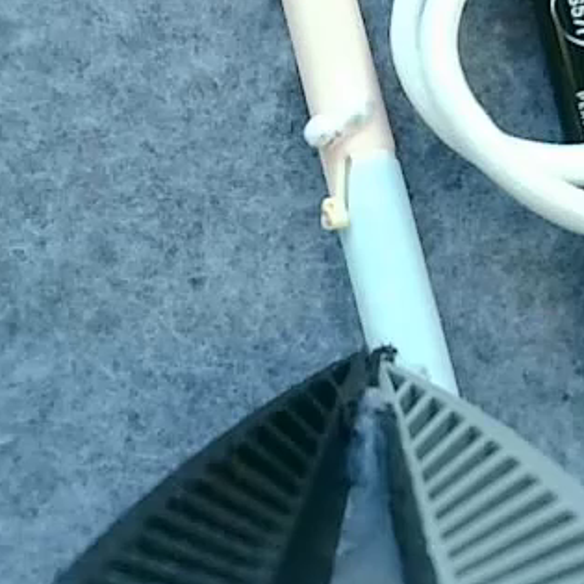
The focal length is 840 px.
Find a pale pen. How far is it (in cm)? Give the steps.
Pixel: (330, 25)
Endpoints: (308, 109), (378, 91)
Size in the image = sqrt((378 - 308)^2 + (109 - 91)^2) = 72 px
Real size: about 1.1 cm
Depth = focal length * real size / size in the image = 840 * 1.1 / 72 = 12.8 cm
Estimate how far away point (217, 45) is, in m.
0.144
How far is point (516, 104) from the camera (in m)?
0.136
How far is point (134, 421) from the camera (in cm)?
13.7
